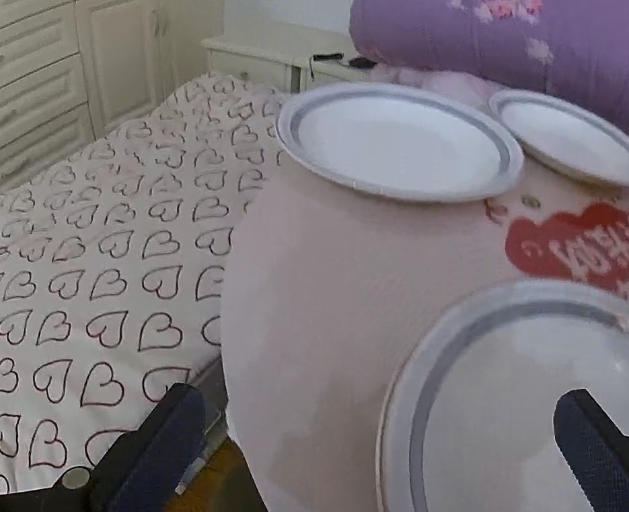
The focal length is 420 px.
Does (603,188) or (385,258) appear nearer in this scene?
(385,258)

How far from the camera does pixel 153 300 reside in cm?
83.2

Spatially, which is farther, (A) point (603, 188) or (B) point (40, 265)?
(B) point (40, 265)

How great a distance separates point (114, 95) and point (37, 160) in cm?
44.5

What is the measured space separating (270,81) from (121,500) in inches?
67.13

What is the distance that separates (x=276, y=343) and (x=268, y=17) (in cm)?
208.3

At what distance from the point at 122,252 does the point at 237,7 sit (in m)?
1.58

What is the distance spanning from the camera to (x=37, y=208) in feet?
3.43

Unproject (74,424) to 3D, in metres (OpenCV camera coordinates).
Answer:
(-0.420, 0.277, 0.625)

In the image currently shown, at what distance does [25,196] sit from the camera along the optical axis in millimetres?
1087

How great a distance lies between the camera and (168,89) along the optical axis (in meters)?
1.96

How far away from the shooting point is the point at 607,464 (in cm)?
6.6

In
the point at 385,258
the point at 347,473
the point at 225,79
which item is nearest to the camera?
the point at 347,473

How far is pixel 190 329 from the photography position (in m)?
0.78

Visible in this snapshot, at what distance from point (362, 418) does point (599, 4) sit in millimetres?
767

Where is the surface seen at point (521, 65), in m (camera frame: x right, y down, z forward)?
(0.359, -0.349, 0.671)

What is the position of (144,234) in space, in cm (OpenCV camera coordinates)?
(-40.5, -5.1, 98.1)

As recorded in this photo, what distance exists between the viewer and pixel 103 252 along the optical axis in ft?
3.06

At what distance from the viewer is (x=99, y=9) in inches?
54.80

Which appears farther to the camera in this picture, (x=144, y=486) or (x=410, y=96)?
(x=410, y=96)

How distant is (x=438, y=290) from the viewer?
213 mm

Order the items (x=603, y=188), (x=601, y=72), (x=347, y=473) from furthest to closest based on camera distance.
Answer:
(x=601, y=72)
(x=603, y=188)
(x=347, y=473)

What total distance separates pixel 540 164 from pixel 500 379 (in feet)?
0.81
